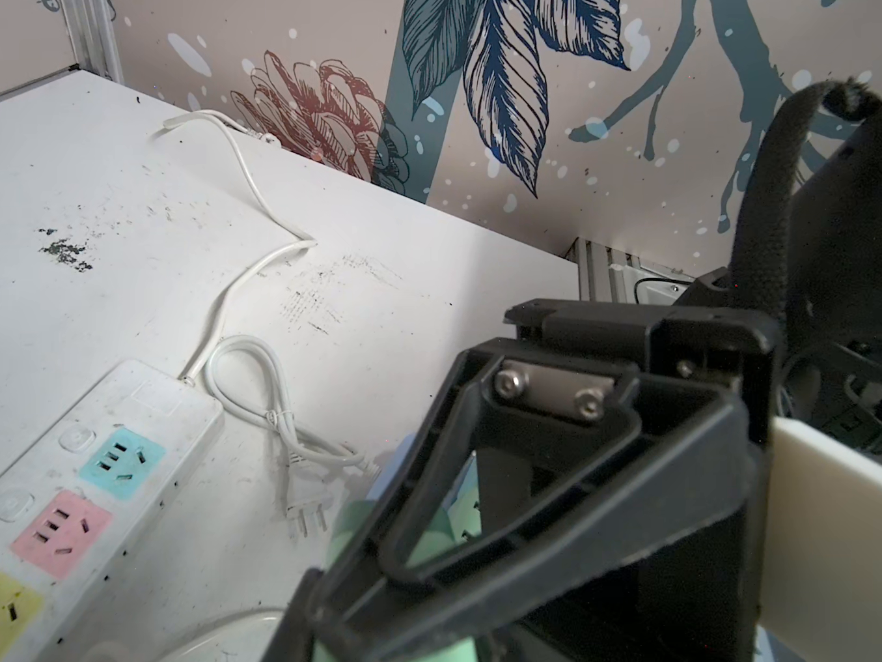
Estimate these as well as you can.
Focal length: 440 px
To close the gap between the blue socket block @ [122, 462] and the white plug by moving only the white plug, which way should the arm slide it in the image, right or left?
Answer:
Left.
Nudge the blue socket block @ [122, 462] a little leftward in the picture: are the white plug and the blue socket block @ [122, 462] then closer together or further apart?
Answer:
Further apart.
